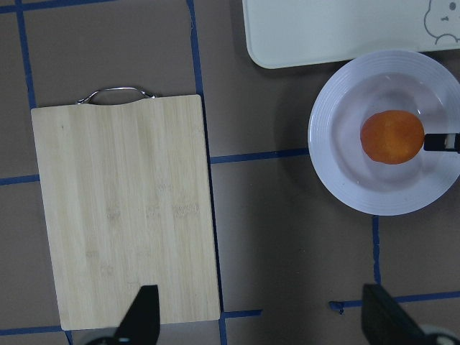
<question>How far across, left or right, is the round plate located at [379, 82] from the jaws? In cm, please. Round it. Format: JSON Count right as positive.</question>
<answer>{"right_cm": 19}</answer>
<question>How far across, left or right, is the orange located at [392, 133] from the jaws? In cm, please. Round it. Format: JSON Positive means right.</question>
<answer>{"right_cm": 18}</answer>
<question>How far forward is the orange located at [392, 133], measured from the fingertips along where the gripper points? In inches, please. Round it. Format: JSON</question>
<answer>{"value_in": 10}</answer>
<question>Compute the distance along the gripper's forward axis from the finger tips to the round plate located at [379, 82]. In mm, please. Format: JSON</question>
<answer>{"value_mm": 313}</answer>
